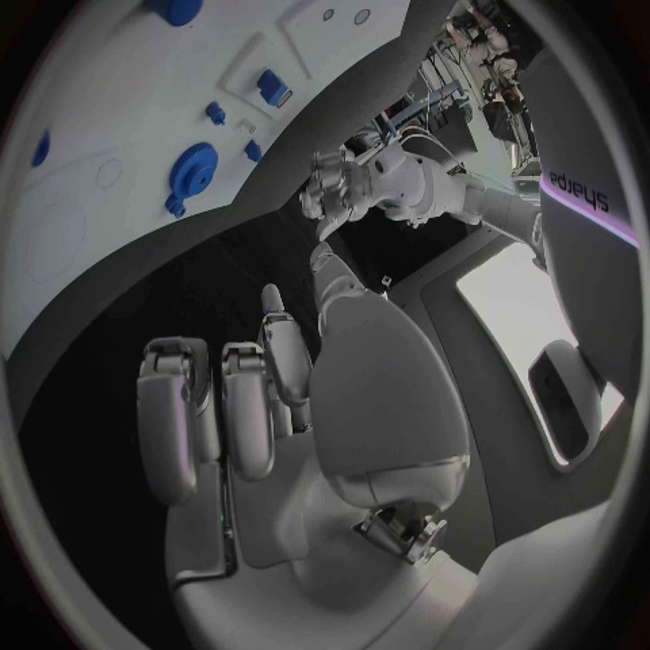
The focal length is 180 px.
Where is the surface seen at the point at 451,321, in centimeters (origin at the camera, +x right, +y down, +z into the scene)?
(156.1, -2.7, 183.9)

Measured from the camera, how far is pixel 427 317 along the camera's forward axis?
2205 millimetres

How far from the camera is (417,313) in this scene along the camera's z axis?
2402 millimetres

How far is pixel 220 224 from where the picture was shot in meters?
0.37

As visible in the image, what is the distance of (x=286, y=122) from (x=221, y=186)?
13.1cm

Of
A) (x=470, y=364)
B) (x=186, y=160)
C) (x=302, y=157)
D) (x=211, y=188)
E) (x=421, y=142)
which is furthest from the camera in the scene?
(x=470, y=364)

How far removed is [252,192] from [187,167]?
275mm

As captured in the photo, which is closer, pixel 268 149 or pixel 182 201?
pixel 182 201

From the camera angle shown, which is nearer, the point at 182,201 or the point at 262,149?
the point at 182,201

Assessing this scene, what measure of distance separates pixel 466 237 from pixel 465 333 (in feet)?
5.65

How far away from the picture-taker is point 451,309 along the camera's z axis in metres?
1.93

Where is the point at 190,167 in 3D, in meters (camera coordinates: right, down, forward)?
(-0.133, -0.130, 0.134)

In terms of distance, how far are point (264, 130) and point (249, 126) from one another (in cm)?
5.9

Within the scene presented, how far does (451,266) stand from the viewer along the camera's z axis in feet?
7.65

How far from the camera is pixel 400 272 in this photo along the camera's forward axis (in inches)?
121.24

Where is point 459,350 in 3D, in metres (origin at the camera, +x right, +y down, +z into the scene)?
(1.455, 0.213, 1.570)

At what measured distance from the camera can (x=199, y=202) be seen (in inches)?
8.70

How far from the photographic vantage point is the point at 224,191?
25.8 centimetres

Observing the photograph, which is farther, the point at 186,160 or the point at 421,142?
the point at 421,142

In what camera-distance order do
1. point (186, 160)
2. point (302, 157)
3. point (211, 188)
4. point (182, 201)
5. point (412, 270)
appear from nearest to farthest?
1. point (186, 160)
2. point (182, 201)
3. point (211, 188)
4. point (302, 157)
5. point (412, 270)

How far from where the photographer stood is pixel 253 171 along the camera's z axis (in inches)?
11.57

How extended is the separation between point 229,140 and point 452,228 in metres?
3.45

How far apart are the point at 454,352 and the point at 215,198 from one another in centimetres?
212.3
